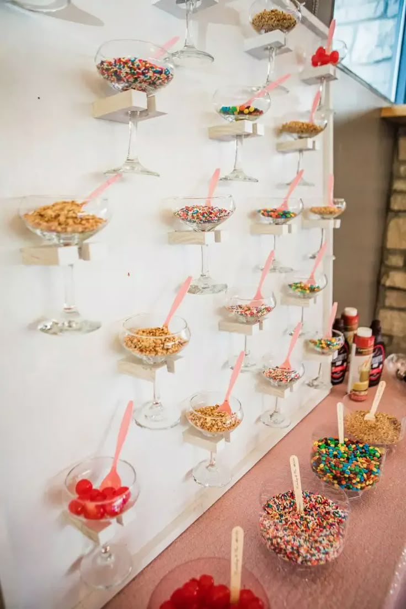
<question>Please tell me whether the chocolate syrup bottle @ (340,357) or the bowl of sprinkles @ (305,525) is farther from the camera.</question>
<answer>The chocolate syrup bottle, it's more distant.</answer>
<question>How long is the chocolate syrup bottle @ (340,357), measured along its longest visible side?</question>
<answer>Around 16.5 centimetres long.</answer>
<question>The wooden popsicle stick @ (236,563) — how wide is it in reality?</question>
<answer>Something like 1.5 centimetres.</answer>
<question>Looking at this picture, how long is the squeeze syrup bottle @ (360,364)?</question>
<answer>It's about 17.5 centimetres long.</answer>
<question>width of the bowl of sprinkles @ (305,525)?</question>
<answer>The bowl of sprinkles @ (305,525): about 14.2 centimetres.</answer>
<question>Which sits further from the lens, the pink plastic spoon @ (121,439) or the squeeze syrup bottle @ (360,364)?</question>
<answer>The squeeze syrup bottle is the farther one.</answer>
